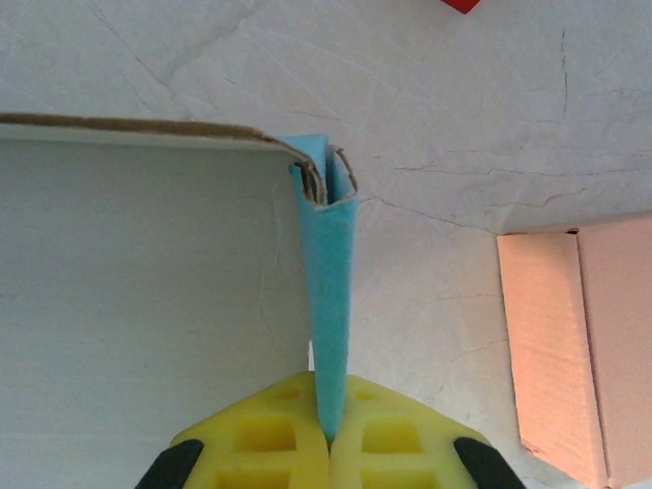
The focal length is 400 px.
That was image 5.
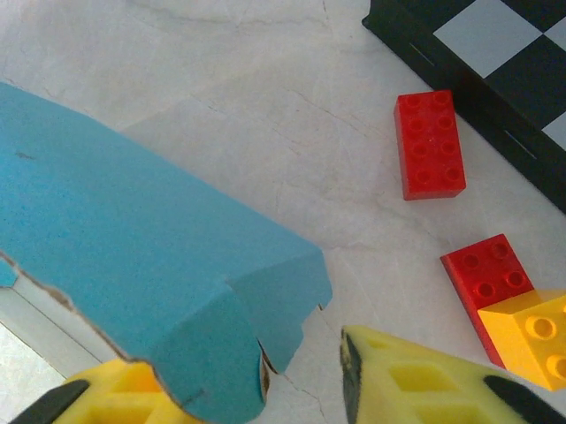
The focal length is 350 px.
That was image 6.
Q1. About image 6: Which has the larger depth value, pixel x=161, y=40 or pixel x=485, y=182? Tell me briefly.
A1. It's pixel x=161, y=40.

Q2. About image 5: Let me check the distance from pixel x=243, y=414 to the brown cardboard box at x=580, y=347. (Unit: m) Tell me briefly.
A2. It's about 0.136 metres.

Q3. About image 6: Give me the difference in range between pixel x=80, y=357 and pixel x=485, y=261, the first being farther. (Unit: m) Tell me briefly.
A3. Estimated 0.050 metres.

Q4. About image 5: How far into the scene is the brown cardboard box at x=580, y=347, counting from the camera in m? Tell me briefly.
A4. Its depth is about 0.149 metres.

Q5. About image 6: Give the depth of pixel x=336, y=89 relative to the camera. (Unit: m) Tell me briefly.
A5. I'd estimate 0.245 metres.

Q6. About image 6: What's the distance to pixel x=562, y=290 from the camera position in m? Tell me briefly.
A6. 0.153 metres.

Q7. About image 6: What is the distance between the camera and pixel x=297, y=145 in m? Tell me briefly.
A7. Looks like 0.241 metres.

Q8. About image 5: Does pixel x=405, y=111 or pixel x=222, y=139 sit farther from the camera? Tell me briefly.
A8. Pixel x=405, y=111 is deeper.

